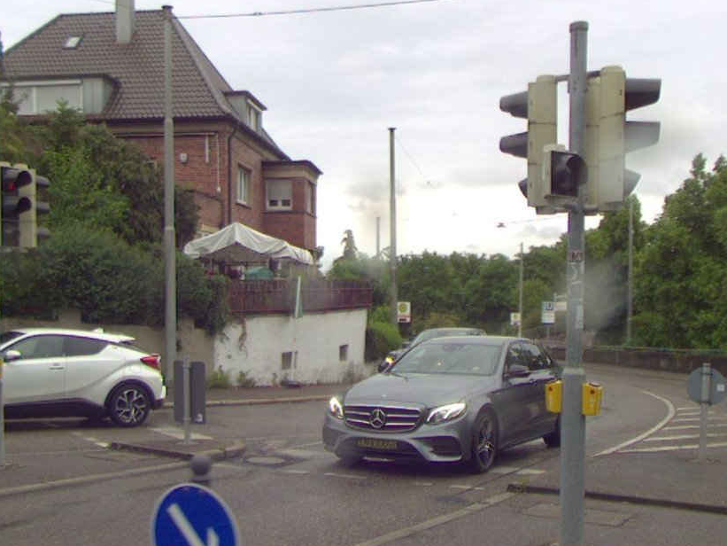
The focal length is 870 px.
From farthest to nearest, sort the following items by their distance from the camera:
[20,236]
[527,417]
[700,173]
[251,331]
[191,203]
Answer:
[700,173] > [191,203] > [251,331] > [20,236] > [527,417]

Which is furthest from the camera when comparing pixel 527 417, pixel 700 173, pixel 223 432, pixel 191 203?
pixel 700 173

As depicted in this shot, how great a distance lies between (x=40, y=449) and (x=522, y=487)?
646 centimetres

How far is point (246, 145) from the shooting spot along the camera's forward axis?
3387 cm

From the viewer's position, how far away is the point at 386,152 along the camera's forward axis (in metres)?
34.4

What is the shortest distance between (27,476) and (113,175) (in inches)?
634

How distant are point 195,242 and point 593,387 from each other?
2045 centimetres

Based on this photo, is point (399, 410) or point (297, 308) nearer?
point (399, 410)

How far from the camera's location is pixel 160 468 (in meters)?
9.60

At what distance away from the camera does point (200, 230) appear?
28.0 metres

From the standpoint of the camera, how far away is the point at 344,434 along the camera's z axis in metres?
9.30

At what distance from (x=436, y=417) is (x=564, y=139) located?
13.7 feet

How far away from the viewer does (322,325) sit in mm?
26650

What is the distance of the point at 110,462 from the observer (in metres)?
10.2

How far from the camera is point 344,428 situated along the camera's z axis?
933 centimetres

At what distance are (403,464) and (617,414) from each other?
9024mm

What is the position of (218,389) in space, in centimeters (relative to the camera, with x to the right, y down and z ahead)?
(-380, 291, 2244)

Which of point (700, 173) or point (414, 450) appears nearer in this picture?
point (414, 450)

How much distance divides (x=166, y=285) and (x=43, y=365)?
8168 mm

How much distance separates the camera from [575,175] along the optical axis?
5.97 meters

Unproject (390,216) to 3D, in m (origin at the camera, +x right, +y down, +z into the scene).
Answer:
(0.97, -2.09, 34.41)

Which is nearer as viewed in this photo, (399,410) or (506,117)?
(506,117)

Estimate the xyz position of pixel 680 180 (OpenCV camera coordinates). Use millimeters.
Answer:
(15169, -4245, 43126)
